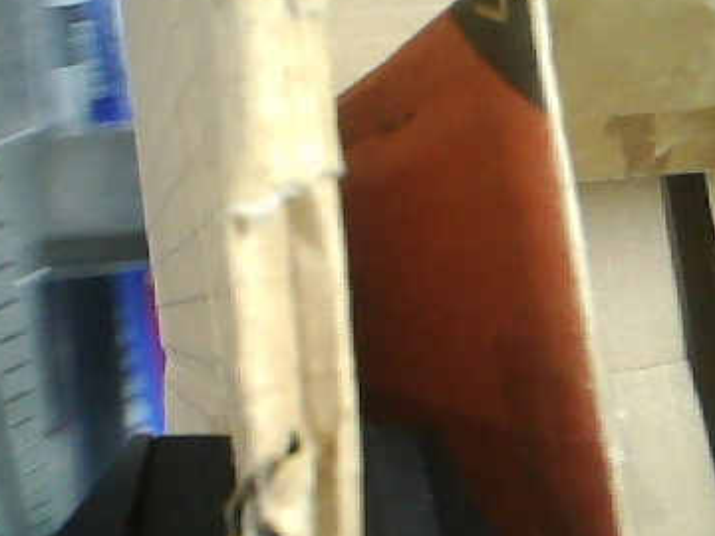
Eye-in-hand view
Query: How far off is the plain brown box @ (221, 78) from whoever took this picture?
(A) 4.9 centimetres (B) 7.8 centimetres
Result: B
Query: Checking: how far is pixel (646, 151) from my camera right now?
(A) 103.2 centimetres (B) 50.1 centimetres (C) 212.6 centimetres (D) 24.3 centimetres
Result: D
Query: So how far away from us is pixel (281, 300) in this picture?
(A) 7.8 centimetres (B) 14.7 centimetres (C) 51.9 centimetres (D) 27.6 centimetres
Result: A
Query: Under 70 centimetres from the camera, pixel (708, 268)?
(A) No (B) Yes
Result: B
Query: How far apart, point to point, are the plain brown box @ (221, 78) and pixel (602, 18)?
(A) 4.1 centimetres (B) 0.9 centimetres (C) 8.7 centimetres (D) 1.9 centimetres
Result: C
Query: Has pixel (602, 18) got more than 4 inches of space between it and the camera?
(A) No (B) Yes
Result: B
